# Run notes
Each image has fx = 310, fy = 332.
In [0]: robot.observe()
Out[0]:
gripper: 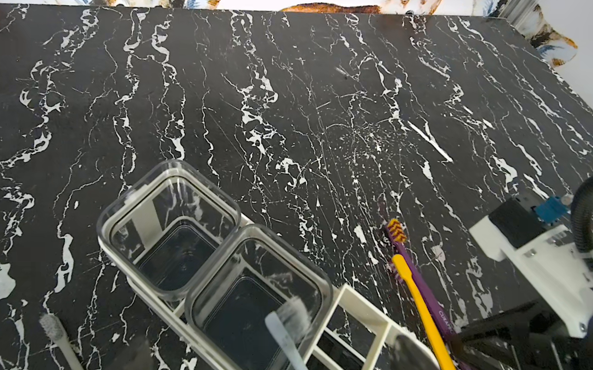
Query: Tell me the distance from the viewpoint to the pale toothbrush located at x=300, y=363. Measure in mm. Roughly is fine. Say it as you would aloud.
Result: one hundred seventy millimetres
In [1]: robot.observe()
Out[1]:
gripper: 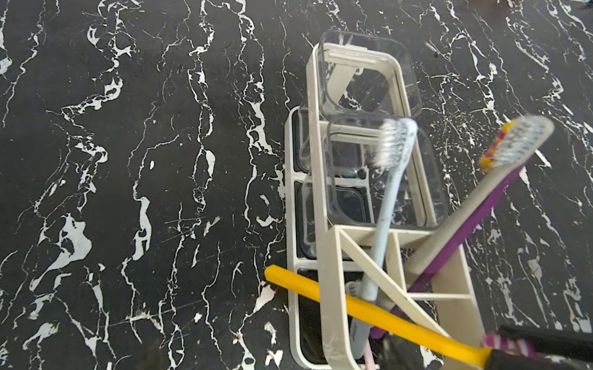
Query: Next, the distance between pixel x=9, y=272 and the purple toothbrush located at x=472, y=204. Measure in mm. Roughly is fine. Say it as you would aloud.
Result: three hundred sixteen millimetres
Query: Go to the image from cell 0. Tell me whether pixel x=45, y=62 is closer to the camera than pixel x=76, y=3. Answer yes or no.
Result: yes
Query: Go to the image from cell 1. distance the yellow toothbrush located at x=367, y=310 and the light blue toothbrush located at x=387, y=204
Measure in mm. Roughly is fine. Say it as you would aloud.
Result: fifty-three millimetres
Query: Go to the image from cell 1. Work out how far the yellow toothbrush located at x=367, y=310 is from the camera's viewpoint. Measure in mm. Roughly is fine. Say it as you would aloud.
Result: one hundred sixty-seven millimetres
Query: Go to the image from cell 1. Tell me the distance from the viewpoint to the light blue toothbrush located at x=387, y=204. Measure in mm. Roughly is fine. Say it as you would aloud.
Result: one hundred seventy-two millimetres
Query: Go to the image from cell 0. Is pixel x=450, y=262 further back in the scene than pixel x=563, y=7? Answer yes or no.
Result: no
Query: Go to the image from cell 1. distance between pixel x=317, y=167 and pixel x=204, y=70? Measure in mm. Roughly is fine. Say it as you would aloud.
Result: two hundred five millimetres
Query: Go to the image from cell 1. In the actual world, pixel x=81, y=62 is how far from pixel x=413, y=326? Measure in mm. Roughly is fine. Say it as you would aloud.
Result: three hundred sixty-five millimetres
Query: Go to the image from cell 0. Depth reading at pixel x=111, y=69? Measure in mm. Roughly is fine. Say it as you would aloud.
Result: four hundred four millimetres
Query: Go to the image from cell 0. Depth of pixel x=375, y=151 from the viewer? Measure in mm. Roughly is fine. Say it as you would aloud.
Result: four hundred twenty-seven millimetres
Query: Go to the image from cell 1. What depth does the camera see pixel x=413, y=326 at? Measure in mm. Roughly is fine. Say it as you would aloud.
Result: one hundred sixty-two millimetres
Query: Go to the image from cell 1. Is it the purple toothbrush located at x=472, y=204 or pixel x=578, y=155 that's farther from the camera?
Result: pixel x=578, y=155
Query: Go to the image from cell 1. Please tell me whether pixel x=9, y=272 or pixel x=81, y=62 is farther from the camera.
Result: pixel x=81, y=62
